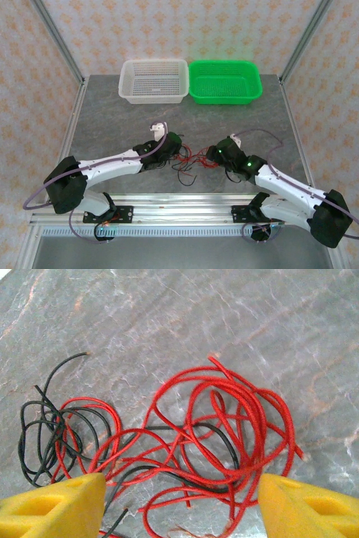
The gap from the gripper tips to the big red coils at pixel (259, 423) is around 0.071 m.
